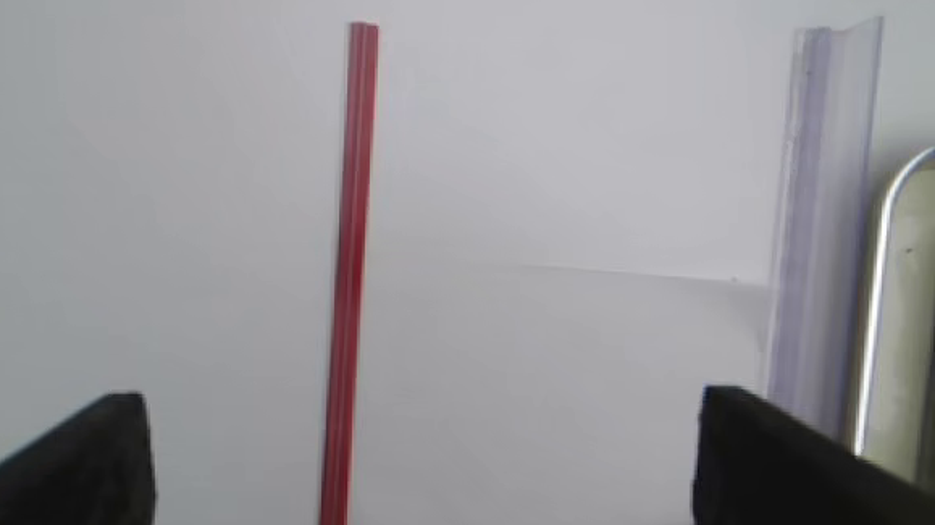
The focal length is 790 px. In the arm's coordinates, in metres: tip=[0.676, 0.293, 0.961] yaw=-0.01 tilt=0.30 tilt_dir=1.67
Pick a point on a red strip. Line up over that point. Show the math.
Red strip: at (352, 315)
Spot straight below the gripper: (433, 300)
Offset right in the image: about -0.031 m
Offset up in the image: about -0.005 m
Image right, in the arm's axes = (cos(yaw), sin(yaw)) = (cos(-0.01), sin(-0.01)) = (1.000, -0.010)
Image up, in the arm's axes = (-sin(yaw), cos(yaw)) = (0.010, 1.000)
Move = offset right * image right + offset up * image up = -0.031 * (1.000, -0.010) + (-0.005) * (0.010, 1.000) = (-0.031, -0.005) m
Goal = tip + move = (0.676, 0.293) + (-0.031, -0.005) = (0.645, 0.288) m
Distance to move = sqrt((-0.031)^2 + (-0.005)^2) = 0.031 m
Lined up already (within 0.02 m)? 0.031 >= 0.02, so no
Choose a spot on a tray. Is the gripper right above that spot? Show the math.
Tray: at (892, 315)
Spot straight below the gripper: (433, 300)
Offset right in the image: about 0.168 m
Offset up in the image: about -0.004 m
Image right, in the arm's axes = (cos(yaw), sin(yaw)) = (cos(-0.01), sin(-0.01)) = (1.000, -0.010)
Image up, in the arm's axes = (-sin(yaw), cos(yaw)) = (0.010, 1.000)
Move = offset right * image right + offset up * image up = 0.168 * (1.000, -0.010) + (-0.004) * (0.010, 1.000) = (0.168, -0.006) m
Goal = tip + move = (0.676, 0.293) + (0.168, -0.006) = (0.844, 0.287) m
Distance to move = sqrt(0.168^2 + (-0.006)^2) = 0.168 m
Lined up (within 0.02 m)? 0.168 >= 0.02, so no
